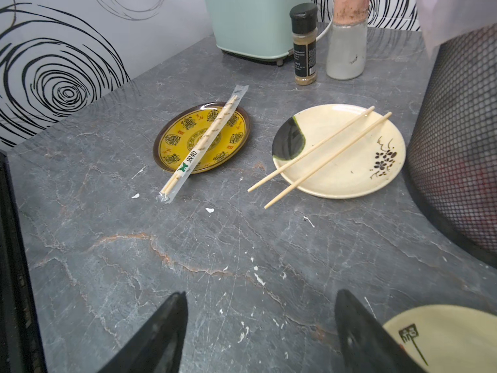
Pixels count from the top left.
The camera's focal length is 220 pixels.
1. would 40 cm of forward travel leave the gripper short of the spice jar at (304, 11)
No.
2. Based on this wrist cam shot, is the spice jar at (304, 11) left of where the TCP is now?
No.
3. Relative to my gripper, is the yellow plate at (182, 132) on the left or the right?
Left.
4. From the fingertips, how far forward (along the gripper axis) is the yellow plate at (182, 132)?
0.294 m.
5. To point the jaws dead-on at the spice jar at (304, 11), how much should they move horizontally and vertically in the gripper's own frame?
Right 0.060 m and up 0.145 m.
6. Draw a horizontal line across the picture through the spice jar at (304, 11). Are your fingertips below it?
Yes.
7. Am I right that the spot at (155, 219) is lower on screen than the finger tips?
No.
